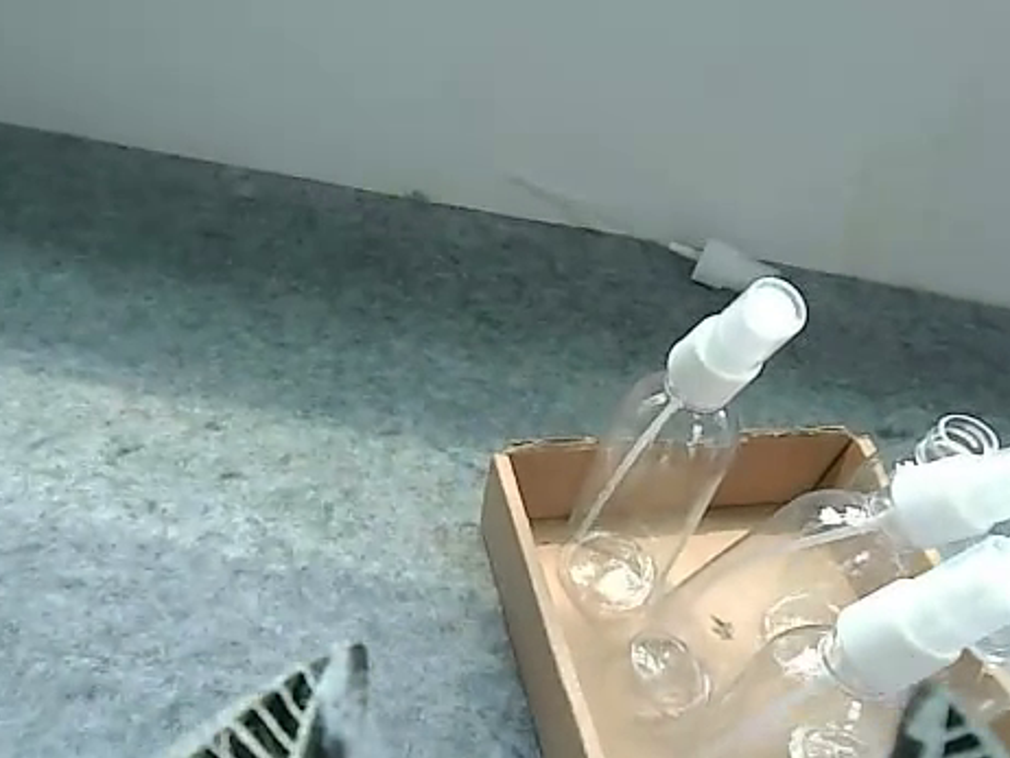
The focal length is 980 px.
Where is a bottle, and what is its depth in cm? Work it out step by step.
Location: (665, 455)
Opposite edges: (616, 411), (726, 469)
Apparent size = sqrt((726 - 616)**2 + (469 - 411)**2) = 124 px
Real size ~ 3.9 cm
Depth = focal length * real size / apparent size = 980 * 3.9 / 124 = 30.8 cm
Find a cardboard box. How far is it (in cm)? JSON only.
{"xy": [595, 756], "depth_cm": 28.2}
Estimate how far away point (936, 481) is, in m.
0.263
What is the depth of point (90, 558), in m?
0.347
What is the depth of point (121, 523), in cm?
35.8
